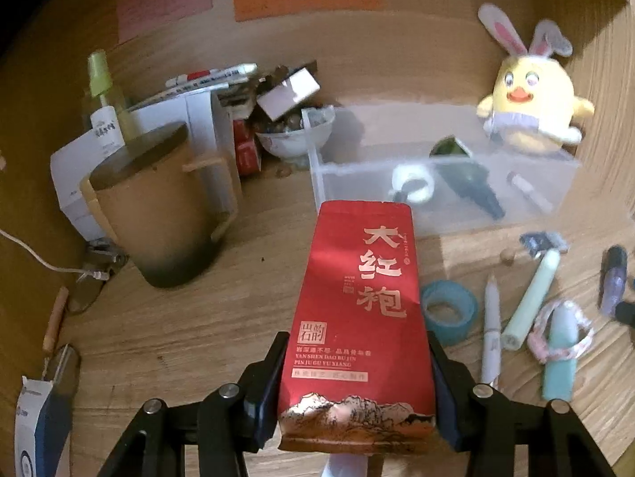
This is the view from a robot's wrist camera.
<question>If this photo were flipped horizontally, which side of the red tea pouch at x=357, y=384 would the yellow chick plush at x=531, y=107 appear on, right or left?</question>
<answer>left</answer>
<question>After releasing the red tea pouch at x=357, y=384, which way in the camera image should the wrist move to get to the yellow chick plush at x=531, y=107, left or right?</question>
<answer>right</answer>
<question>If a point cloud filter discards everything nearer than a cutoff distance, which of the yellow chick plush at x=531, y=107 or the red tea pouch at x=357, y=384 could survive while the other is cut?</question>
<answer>the yellow chick plush</answer>
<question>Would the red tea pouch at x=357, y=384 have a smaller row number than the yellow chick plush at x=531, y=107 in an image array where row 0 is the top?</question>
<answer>no</answer>
